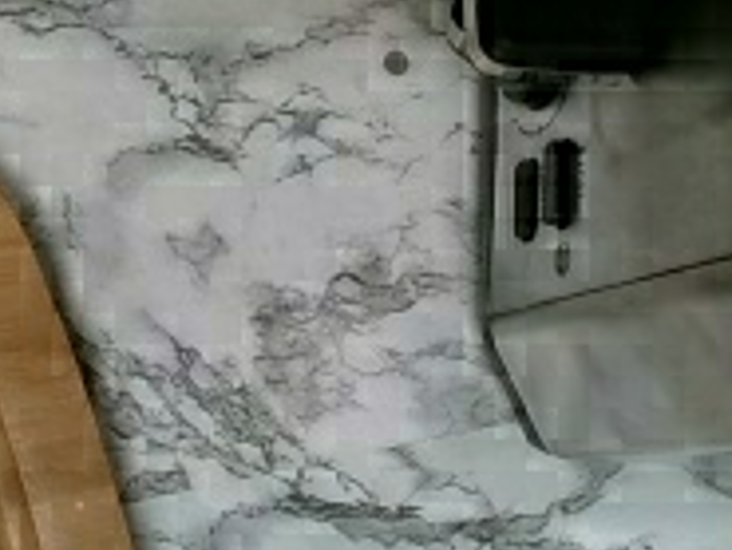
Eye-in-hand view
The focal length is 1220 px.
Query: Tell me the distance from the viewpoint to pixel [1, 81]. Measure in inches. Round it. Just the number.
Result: 10
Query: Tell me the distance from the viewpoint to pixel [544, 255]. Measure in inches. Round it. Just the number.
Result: 9
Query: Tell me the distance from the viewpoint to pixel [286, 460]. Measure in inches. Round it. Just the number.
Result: 10
